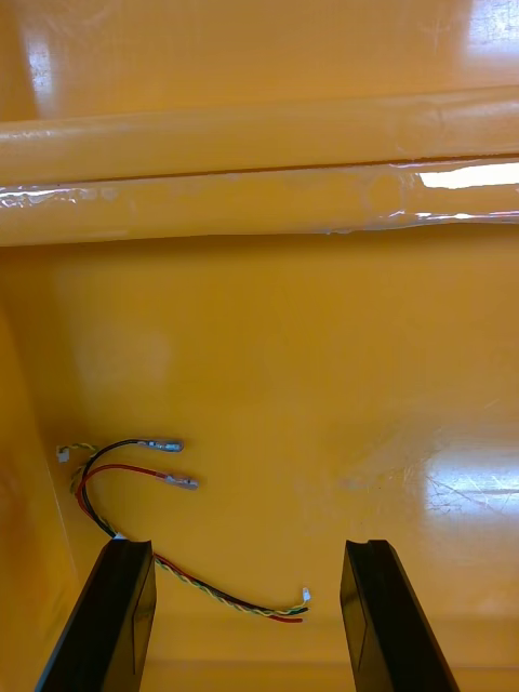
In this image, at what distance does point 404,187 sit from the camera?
0.108m

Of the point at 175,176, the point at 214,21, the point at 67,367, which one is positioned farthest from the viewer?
the point at 67,367

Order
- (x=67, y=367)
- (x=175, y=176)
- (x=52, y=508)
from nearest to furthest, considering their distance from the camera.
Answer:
(x=175, y=176) → (x=67, y=367) → (x=52, y=508)

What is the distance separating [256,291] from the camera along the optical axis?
184 mm

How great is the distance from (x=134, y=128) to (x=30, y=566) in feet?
0.690

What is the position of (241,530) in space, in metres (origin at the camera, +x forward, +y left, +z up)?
(0.229, 0.005, -0.100)

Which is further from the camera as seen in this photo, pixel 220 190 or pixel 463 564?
pixel 463 564

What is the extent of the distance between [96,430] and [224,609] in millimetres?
135

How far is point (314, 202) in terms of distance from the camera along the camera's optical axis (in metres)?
0.110

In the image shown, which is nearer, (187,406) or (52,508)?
(187,406)

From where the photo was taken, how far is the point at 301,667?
0.263 m

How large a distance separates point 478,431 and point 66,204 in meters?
0.197

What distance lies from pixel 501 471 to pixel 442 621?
105 mm

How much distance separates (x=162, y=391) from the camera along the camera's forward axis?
0.203 m

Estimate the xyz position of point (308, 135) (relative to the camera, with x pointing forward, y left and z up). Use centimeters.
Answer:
(10.5, -1.4, 5.2)

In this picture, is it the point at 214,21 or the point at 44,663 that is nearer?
the point at 214,21

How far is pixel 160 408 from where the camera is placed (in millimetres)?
206

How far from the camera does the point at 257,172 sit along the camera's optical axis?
0.356 feet

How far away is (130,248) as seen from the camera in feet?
0.591

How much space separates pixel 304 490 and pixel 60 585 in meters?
0.147

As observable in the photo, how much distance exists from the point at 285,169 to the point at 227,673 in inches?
11.61

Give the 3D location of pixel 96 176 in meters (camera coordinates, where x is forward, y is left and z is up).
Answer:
(0.110, 0.040, 0.044)

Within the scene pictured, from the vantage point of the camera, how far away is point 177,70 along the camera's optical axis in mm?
156
